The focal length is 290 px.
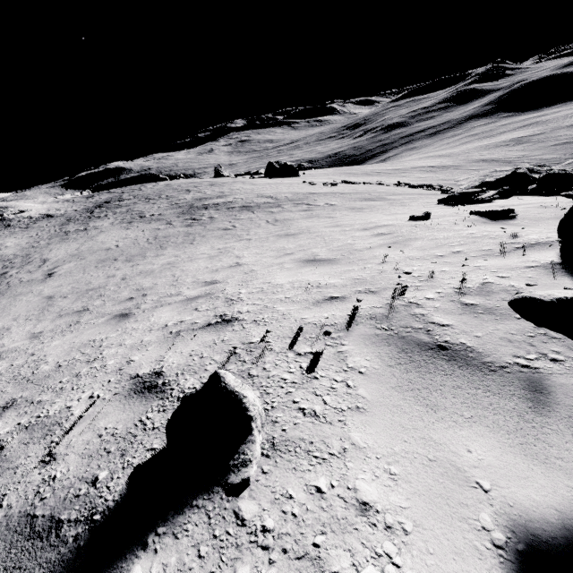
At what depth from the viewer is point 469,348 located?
2.03m

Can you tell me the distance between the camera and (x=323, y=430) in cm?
151

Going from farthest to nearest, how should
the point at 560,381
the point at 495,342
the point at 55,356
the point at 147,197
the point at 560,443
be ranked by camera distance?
1. the point at 147,197
2. the point at 55,356
3. the point at 495,342
4. the point at 560,381
5. the point at 560,443

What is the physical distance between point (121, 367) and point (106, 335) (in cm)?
181

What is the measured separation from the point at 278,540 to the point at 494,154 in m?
69.8

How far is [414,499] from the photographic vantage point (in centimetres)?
116

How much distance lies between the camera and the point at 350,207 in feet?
48.4

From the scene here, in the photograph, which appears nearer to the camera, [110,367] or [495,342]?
[495,342]

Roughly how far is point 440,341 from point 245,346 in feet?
5.19

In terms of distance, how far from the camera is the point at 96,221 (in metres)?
28.2

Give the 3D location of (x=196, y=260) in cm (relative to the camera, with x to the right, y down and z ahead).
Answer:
(-296, -87, 942)

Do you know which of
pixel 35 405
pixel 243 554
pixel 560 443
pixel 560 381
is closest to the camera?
pixel 243 554

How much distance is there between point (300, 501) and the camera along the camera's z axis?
3.85 ft

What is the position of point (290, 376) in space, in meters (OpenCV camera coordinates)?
(0.03, 0.62, 1.97)

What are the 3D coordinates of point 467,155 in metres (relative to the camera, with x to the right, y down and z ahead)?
(36.35, -26.30, 57.44)

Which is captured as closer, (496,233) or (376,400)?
(376,400)

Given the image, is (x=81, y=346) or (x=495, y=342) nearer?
(x=495, y=342)

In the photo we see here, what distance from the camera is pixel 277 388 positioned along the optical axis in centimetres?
189

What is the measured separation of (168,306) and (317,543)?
4.96m

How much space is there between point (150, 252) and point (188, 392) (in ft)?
42.2

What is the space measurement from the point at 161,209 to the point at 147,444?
2775 centimetres

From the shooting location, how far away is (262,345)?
249 centimetres

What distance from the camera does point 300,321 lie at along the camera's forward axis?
2752 mm
